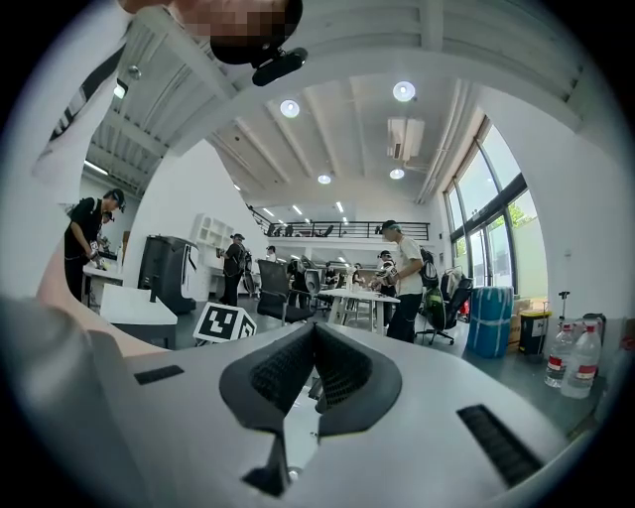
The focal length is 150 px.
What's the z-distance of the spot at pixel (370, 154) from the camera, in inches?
192.1 inches
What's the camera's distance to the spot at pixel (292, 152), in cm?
555.3 centimetres
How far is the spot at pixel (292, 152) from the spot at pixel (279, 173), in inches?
50.1 inches
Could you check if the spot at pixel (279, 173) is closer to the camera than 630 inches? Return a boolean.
true
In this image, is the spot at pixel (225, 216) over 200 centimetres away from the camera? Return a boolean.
true
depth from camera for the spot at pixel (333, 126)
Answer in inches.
163.5 inches
